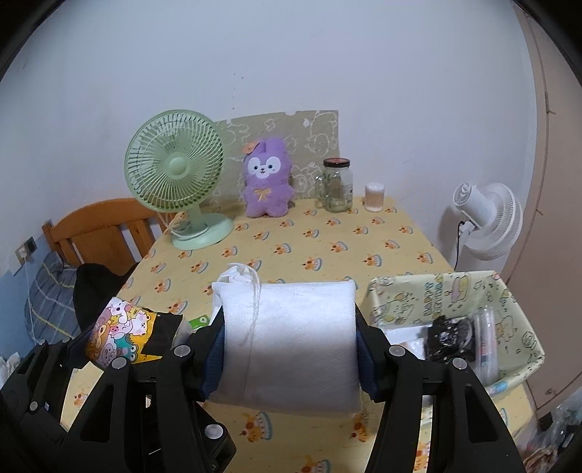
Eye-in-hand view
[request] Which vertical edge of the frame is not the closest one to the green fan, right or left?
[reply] right
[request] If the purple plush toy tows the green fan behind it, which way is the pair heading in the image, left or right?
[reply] right
